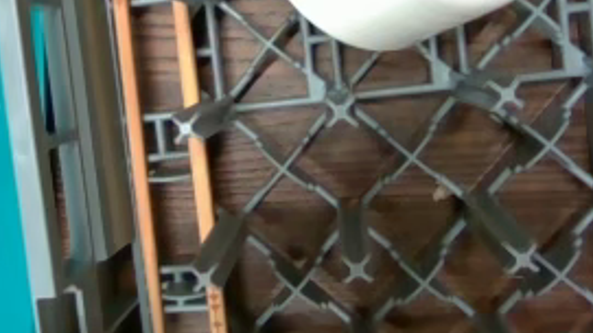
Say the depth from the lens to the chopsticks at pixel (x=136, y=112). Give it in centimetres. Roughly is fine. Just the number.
31
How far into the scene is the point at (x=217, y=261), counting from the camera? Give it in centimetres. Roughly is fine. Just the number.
30
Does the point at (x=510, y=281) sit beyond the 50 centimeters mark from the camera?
No
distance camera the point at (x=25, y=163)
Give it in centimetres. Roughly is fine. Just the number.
24
